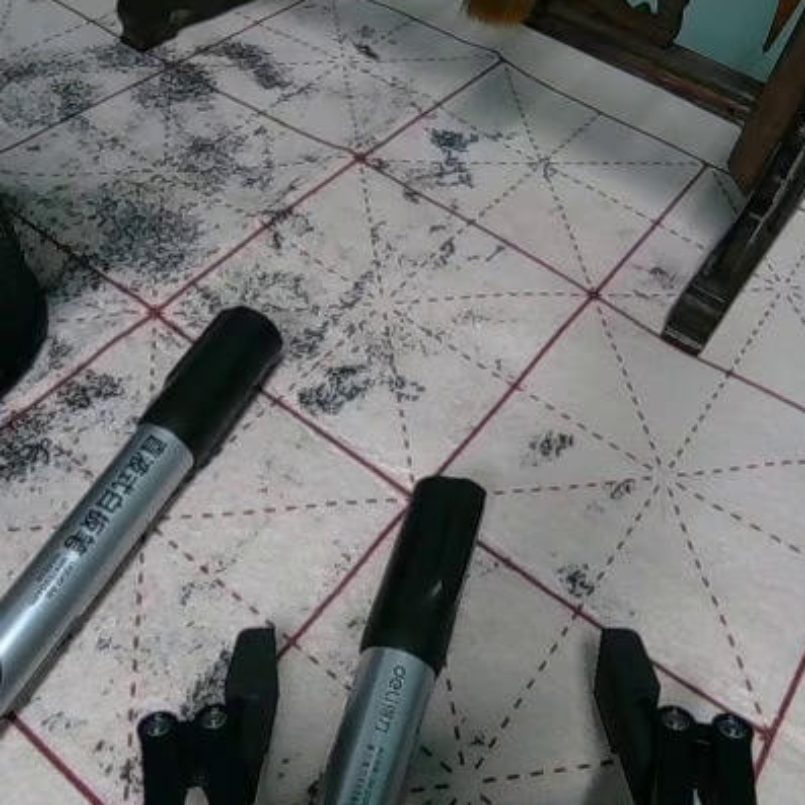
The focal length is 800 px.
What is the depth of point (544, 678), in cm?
18.4
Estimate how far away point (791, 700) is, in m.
0.184
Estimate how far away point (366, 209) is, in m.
0.275
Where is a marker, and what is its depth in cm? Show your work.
Location: (400, 613)
Edge pixels: (361, 648), (439, 670)
Size in pixels = sqrt((439 - 361)^2 + (670 - 648)^2) = 81 px
Actual size ≈ 1.7 cm
Depth = focal length * actual size / size in pixels = 800 * 1.7 / 81 = 16.8 cm
